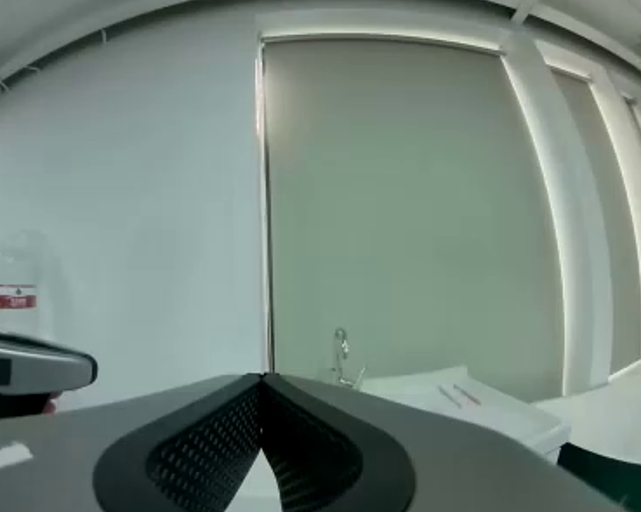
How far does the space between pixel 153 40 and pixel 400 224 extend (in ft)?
5.257

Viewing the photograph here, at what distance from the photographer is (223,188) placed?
91.8 centimetres

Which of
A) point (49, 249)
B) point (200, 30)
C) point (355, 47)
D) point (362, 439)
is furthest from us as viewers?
point (355, 47)

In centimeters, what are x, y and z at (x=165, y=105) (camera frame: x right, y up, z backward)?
(-67.2, 69.1, -94.4)

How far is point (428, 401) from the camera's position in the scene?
796 mm

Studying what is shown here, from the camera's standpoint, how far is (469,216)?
1.150m

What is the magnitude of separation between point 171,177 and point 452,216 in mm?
1209

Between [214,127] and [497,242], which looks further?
[497,242]

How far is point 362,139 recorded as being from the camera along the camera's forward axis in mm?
1154

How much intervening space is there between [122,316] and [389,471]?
3.635 feet

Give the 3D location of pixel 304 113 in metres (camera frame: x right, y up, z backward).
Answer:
(-0.056, 0.673, -1.150)

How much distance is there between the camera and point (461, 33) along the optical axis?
1.220 metres

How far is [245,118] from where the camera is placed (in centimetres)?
96.8

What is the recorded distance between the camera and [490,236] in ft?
3.763

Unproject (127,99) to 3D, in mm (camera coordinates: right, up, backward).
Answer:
(-901, 770, -931)

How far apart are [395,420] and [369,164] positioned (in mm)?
1179

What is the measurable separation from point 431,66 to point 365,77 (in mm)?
415

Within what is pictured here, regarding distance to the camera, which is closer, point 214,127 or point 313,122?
point 214,127

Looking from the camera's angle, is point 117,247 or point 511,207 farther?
point 511,207

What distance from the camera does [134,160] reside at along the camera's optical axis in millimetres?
898

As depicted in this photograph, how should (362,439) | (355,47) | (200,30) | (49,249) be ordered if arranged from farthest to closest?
(355,47) > (200,30) > (49,249) > (362,439)

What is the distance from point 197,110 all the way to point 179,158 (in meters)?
0.245

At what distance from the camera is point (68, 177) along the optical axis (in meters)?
0.857
